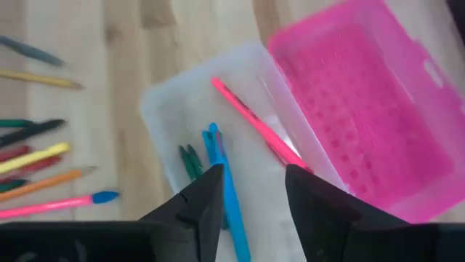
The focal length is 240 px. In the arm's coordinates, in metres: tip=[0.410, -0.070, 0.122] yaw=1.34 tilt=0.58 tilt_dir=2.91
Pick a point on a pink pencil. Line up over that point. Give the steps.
Pink pencil: at (269, 131)
Spot straight below the gripper: (244, 179)
Gap right in the image ≈ 0.025 m
Gap up in the image ≈ 0.046 m
Image right, in the arm's axes = (cos(yaw), sin(yaw)) = (cos(1.34), sin(1.34)) = (0.229, 0.973)
Image up, in the arm's axes = (-sin(yaw), cos(yaw)) = (-0.973, 0.229)
Move = gap right * image right + gap up * image up = 0.025 * (0.229, 0.973) + 0.046 * (-0.973, 0.229) = (-0.039, 0.035) m
New position = tip + move = (0.410, -0.070) + (-0.039, 0.035) = (0.371, -0.035) m
Length of the move = sqrt((-0.039)^2 + 0.035^2) = 0.052 m
Lined up before moving (within 0.02 m)? 0.052 >= 0.02, so no
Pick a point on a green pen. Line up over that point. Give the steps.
Green pen: at (7, 123)
Spot straight below the gripper: (244, 179)
Gap right in the image ≈ -0.245 m
Gap up in the image ≈ 0.054 m
Image right, in the arm's axes = (cos(yaw), sin(yaw)) = (cos(1.34), sin(1.34)) = (0.229, 0.973)
Image up, in the arm's axes = (-sin(yaw), cos(yaw)) = (-0.973, 0.229)
Move = gap right * image right + gap up * image up = -0.245 * (0.229, 0.973) + 0.054 * (-0.973, 0.229) = (-0.109, -0.226) m
New position = tip + move = (0.410, -0.070) + (-0.109, -0.226) = (0.301, -0.296) m
Length of the move = sqrt((-0.109)^2 + (-0.226)^2) = 0.251 m
Lined up before moving (within 0.02 m)? 0.251 >= 0.02, so no
